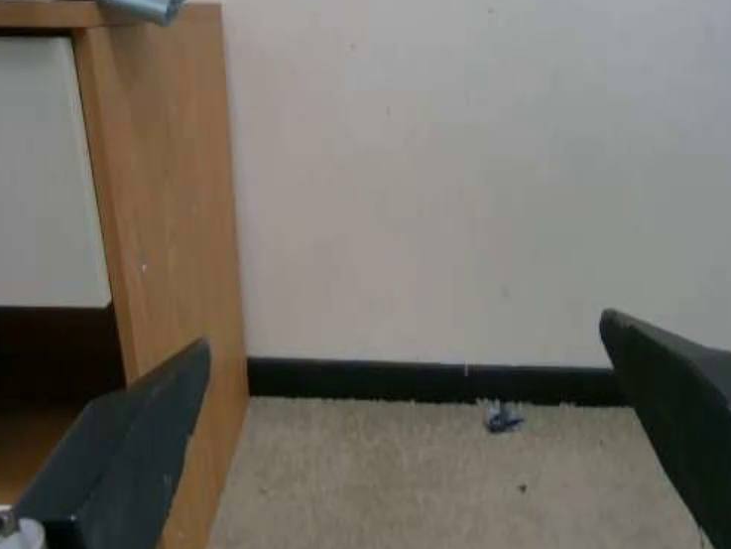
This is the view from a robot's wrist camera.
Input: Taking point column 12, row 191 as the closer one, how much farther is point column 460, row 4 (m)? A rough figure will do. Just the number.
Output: 0.28
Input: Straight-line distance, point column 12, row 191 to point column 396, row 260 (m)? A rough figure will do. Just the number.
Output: 0.49
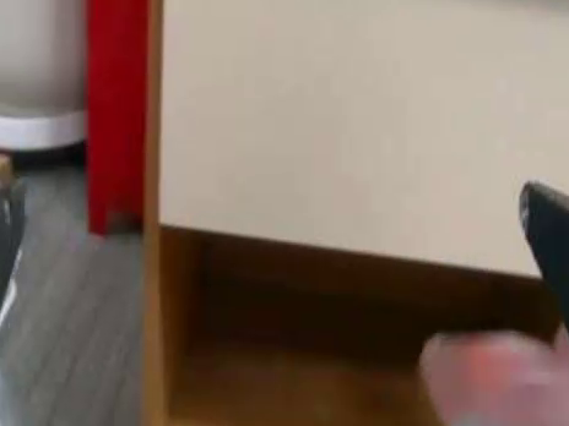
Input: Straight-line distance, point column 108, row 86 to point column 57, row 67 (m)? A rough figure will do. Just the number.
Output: 0.18
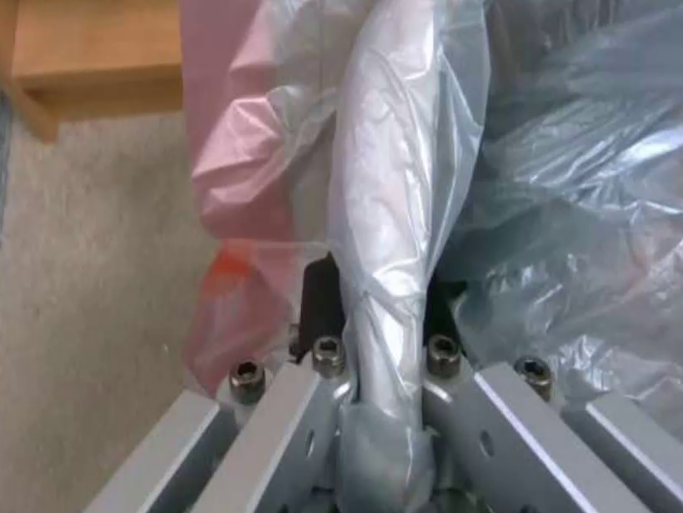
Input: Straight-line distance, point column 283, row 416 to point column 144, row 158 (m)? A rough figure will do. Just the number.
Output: 0.36
